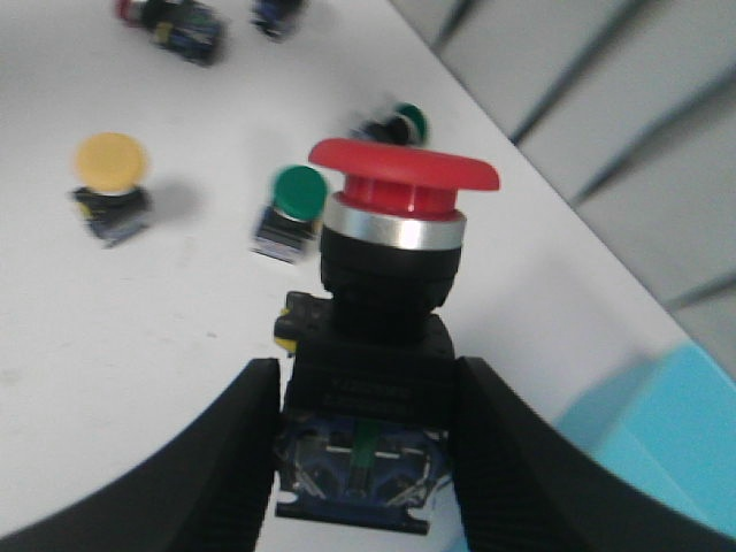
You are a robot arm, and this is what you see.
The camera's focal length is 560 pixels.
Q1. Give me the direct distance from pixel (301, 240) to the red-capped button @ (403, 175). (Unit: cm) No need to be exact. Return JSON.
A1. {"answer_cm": 29}

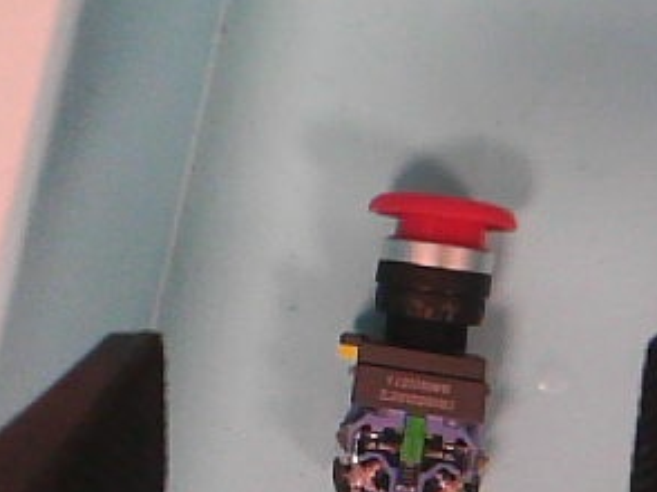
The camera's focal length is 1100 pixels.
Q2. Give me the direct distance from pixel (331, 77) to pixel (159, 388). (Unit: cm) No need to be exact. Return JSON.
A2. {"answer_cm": 21}

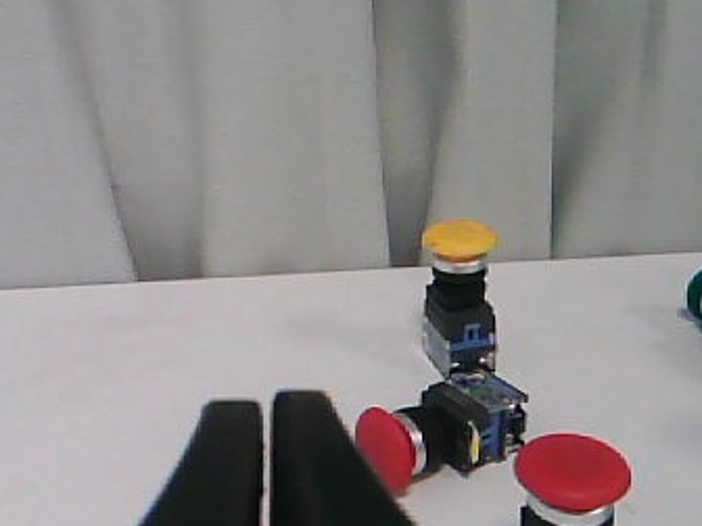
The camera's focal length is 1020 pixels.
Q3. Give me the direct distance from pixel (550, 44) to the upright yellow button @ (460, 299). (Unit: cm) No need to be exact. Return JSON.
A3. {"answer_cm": 18}

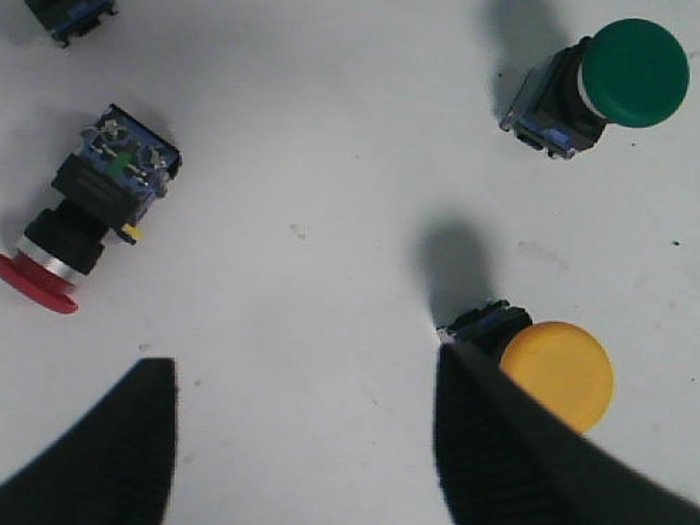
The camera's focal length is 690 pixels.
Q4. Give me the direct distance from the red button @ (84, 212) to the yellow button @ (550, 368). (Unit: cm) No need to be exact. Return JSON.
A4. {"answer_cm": 18}

